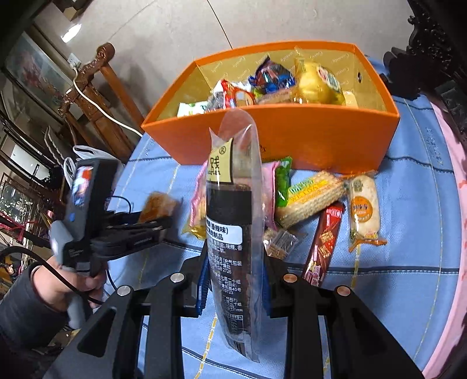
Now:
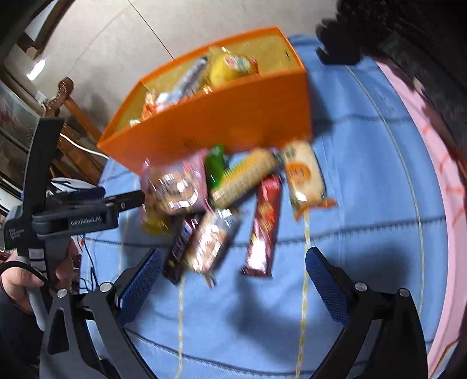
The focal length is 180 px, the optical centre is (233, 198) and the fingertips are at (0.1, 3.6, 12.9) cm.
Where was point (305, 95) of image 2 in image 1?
[389, 138]
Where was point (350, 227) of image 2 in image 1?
[391, 267]
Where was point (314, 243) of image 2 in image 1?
[360, 276]
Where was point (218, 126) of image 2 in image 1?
[296, 141]
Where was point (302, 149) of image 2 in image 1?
[368, 185]
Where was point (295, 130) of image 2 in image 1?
[364, 163]
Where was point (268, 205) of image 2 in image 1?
[330, 234]
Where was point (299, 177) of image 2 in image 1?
[362, 213]
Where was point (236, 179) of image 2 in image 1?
[306, 203]
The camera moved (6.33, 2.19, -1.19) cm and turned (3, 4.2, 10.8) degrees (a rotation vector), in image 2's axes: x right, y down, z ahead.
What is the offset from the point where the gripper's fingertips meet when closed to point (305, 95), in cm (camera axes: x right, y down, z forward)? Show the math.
Match in image 1: (389, 138)
Lens distortion: too large to triangulate
Depth ≈ 15.2 cm
Right of the camera ≈ 7.3 cm
Down from the camera ≈ -10.6 cm
Offset = (right, down, depth) − fingertips = (7.3, -10.6, 15.2) − (0.1, 3.6, 12.9) = (7.2, -14.2, 2.3) cm
Between the fingers? no
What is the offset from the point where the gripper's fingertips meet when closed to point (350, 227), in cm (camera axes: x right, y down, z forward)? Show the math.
Match in image 1: (391, 267)
Lens distortion: too large to triangulate
Depth ≈ 16.3 cm
Right of the camera ≈ 12.7 cm
Down from the camera ≈ 3.2 cm
Offset = (right, down, depth) − fingertips = (12.7, 3.2, 16.3) − (0.1, 3.6, 12.9) = (12.6, -0.4, 3.4) cm
Between the fingers? no
